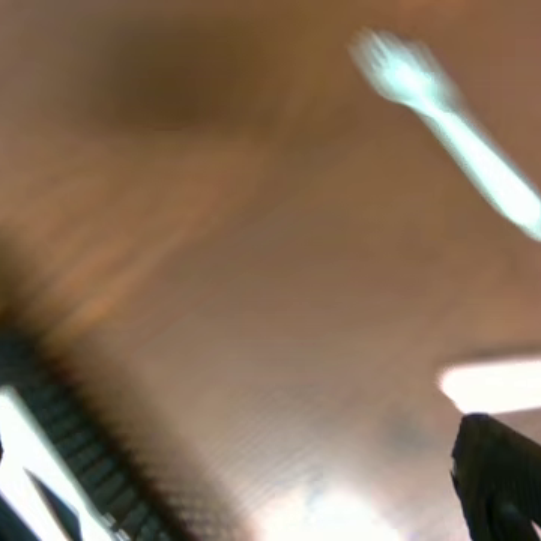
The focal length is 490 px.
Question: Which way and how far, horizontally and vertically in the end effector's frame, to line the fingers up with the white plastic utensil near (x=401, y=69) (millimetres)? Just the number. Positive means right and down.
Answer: (122, -57)

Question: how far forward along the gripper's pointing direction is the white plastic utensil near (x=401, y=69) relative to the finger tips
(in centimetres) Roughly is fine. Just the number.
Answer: 29

